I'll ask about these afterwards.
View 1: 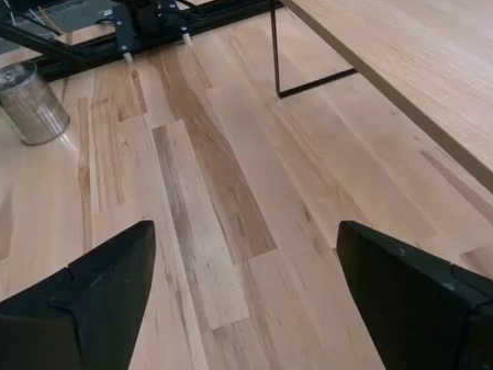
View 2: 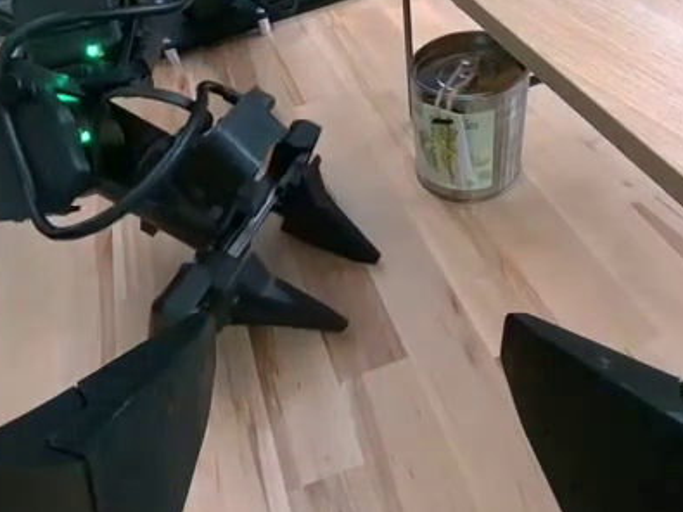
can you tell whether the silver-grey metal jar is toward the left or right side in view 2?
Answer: right
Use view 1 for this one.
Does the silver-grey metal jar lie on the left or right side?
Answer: left
